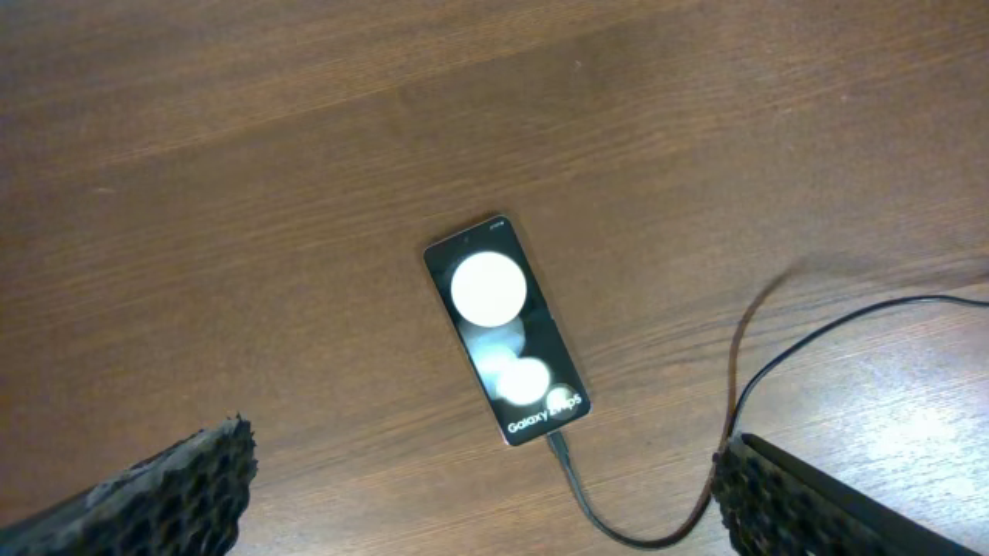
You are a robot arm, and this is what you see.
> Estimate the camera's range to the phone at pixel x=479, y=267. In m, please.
about 0.378 m
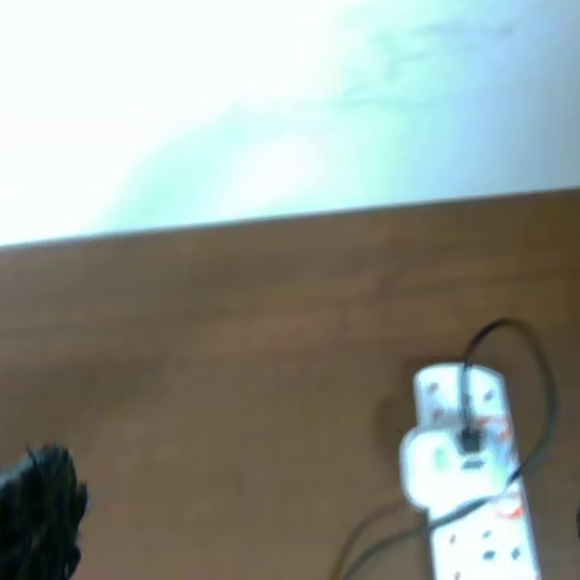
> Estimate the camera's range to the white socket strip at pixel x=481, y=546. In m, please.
about 0.355 m
